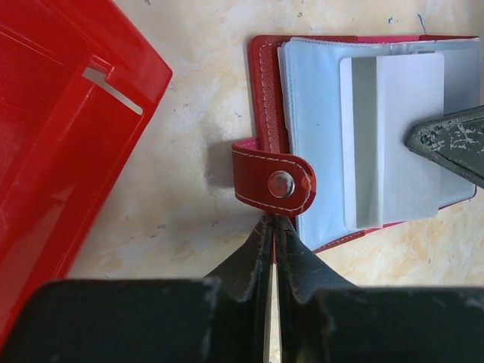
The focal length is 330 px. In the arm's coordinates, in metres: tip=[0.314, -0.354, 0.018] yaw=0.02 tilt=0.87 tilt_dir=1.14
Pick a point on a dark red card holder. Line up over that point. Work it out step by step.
Dark red card holder: pixel (269, 98)
Spot straight below the gripper: (268, 221)
Gap right in the picture ≈ -0.003 m
Gap up in the picture ≈ 0.055 m
Picture right, in the arm's axes = (cos(yaw), sin(yaw)) = (cos(0.02), sin(0.02)) = (1.000, 0.020)
Picture up, in the arm's axes = (-sin(yaw), cos(yaw)) = (-0.020, 1.000)
Move = gap right · picture right + gap up · picture up = -0.003 · (1.000, 0.020) + 0.055 · (-0.020, 1.000) = (-0.004, 0.055) m
Target = tip + move = (0.314, -0.354) + (-0.004, 0.055) = (0.310, -0.299) m
Length of the move = √((-0.004)² + 0.055²) = 0.055 m
Already lined up (within 0.02 m)? 0.055 ≥ 0.02, so no
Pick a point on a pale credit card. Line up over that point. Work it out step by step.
Pale credit card: pixel (401, 136)
Spot straight below the gripper: (268, 221)
Gap right in the picture ≈ 0.071 m
Gap up in the picture ≈ 0.041 m
Picture right, in the arm's axes = (cos(yaw), sin(yaw)) = (cos(0.02), sin(0.02)) = (1.000, 0.020)
Picture up, in the arm's axes = (-sin(yaw), cos(yaw)) = (-0.020, 1.000)
Move = gap right · picture right + gap up · picture up = 0.071 · (1.000, 0.020) + 0.041 · (-0.020, 1.000) = (0.070, 0.042) m
Target = tip + move = (0.314, -0.354) + (0.070, 0.042) = (0.384, -0.312) m
Length of the move = √(0.070² + 0.042²) = 0.082 m
Already lined up (within 0.02 m)? 0.082 ≥ 0.02, so no
